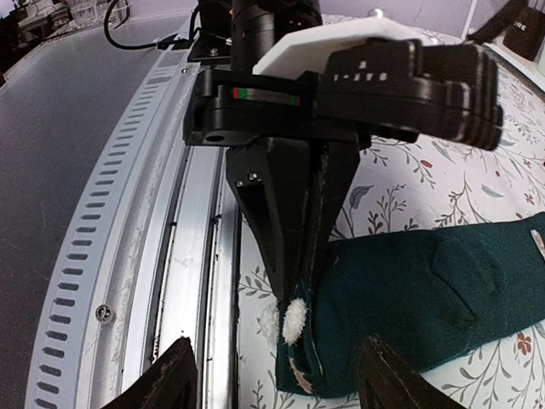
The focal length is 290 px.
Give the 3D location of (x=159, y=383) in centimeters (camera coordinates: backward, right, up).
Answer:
(-6.4, -3.1, -4.9)

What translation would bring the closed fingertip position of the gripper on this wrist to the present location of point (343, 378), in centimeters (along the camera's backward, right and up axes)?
(-2.6, 3.2, -3.3)

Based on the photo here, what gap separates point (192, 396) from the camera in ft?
0.283

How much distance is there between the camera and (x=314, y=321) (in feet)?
0.448

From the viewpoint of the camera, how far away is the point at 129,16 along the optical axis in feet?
1.681

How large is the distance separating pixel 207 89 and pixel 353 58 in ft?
0.197

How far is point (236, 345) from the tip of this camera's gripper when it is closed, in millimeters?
54

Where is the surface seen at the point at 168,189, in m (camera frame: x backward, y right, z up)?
(-0.201, -0.077, 0.009)

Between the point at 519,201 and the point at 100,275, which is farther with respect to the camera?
the point at 519,201

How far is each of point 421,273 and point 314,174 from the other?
0.296 ft

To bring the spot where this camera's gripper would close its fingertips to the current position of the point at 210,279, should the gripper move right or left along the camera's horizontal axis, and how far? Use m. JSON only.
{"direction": "left", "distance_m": 0.038}

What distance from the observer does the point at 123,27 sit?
0.471m

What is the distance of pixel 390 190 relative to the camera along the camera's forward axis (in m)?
0.205

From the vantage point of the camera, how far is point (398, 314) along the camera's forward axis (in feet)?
0.455

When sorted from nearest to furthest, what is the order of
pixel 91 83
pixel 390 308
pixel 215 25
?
pixel 390 308 < pixel 91 83 < pixel 215 25

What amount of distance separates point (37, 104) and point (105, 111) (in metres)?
0.155

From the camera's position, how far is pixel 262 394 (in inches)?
4.81

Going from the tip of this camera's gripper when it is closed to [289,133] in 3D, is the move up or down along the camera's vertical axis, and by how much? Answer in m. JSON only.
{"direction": "up", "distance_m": 0.080}

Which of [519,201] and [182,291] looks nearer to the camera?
[182,291]

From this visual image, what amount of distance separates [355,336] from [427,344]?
0.136 feet

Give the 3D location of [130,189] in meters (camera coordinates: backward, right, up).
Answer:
(-0.200, -0.107, 0.010)

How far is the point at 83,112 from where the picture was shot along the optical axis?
0.887 feet

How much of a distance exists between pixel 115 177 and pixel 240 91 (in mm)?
152

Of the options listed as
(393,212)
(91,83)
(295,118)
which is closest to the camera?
(295,118)

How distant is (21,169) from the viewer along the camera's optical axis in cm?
21.4

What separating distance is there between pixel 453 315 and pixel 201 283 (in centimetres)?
14.7

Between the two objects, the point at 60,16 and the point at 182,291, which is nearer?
the point at 182,291
